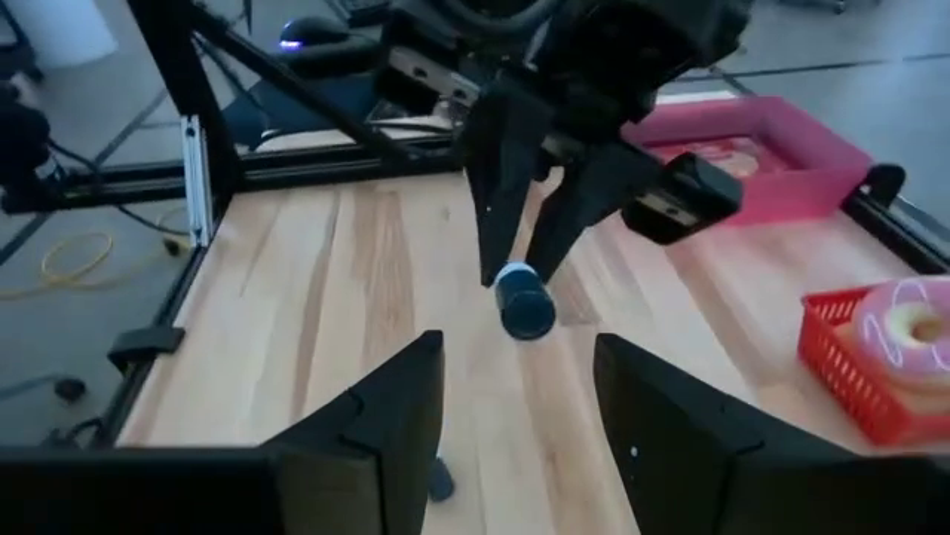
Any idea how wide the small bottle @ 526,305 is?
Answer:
0.017 m
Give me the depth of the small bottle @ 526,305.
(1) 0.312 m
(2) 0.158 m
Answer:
(2) 0.158 m
